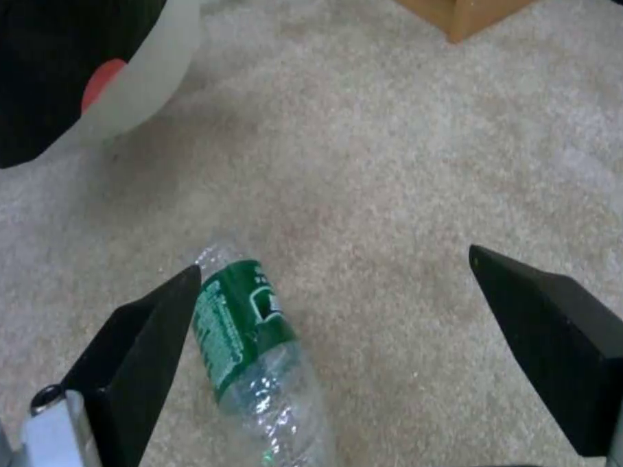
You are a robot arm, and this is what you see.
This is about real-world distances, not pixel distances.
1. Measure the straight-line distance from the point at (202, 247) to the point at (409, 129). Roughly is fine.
10 in or so.
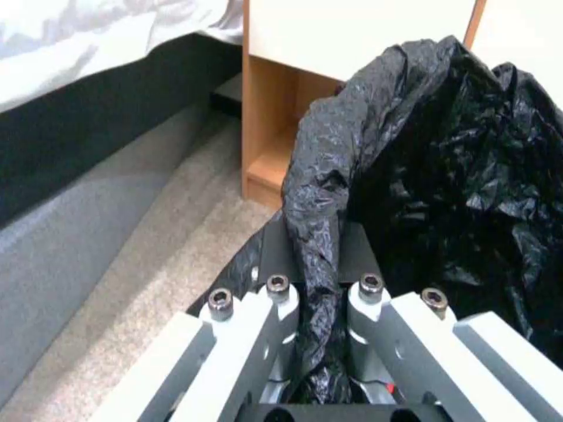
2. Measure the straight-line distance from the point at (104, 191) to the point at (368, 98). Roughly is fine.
20 in or so.
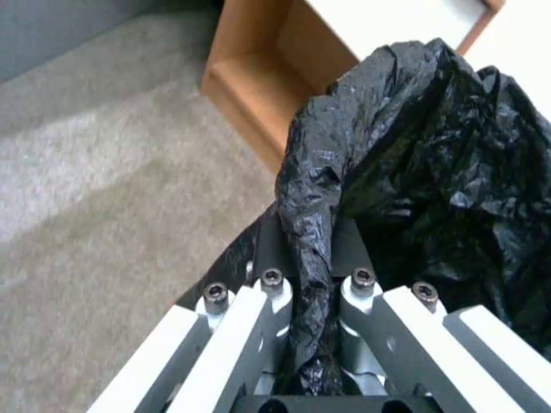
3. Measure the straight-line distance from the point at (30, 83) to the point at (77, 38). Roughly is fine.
5 in or so.
